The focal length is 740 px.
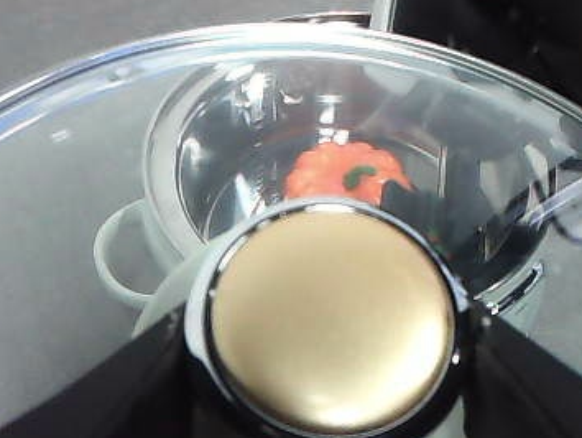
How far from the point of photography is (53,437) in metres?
0.09

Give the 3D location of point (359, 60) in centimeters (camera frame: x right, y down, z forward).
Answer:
(1.8, -4.3, 19.9)

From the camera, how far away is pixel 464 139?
0.21m

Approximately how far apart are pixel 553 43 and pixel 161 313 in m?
0.23

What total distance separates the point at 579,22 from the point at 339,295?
225 millimetres

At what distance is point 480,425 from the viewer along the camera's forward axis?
0.365ft

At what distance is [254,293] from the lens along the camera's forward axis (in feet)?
0.36

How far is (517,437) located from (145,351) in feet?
0.17

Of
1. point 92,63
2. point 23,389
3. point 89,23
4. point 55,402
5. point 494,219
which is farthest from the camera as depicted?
point 89,23

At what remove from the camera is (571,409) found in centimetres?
9.0

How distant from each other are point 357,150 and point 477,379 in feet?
0.36

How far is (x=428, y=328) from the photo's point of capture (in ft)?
0.35

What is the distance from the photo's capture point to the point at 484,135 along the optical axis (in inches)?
8.12

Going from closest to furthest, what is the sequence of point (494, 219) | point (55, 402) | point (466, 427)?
1. point (55, 402)
2. point (466, 427)
3. point (494, 219)

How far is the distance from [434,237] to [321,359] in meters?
0.12

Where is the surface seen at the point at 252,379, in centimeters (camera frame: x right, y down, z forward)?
(-0.5, 2.2, 10.3)

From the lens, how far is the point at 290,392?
0.335 ft

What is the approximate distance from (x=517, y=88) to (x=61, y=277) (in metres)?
0.31

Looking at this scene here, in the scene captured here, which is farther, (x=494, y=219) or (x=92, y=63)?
(x=494, y=219)

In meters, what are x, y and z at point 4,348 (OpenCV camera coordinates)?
(-0.173, 0.077, 0.468)

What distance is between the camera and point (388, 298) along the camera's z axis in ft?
0.36

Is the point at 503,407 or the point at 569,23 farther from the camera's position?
the point at 569,23
